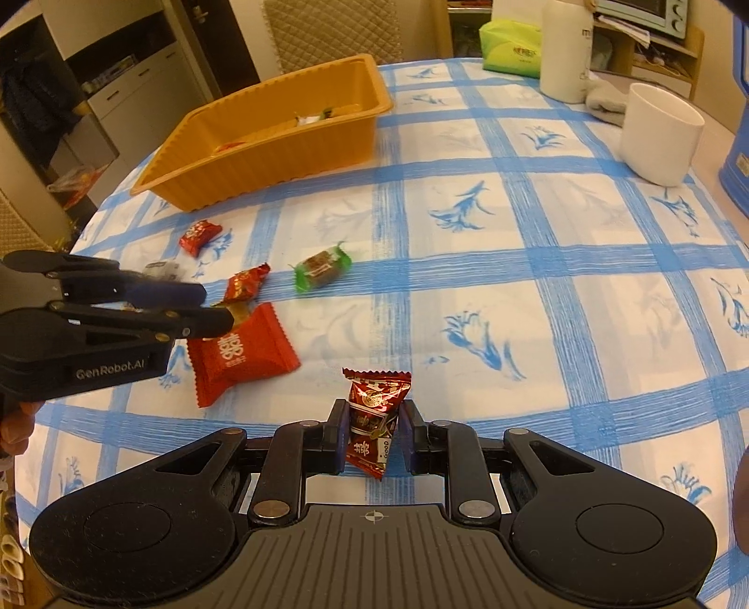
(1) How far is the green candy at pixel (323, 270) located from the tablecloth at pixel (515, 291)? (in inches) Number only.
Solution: 5.1
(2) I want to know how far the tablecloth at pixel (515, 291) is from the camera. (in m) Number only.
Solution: 0.215
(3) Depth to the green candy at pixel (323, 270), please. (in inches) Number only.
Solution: 9.3
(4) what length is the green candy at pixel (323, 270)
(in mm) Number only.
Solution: 42
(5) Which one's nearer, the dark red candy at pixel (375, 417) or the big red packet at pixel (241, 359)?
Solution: dark red candy
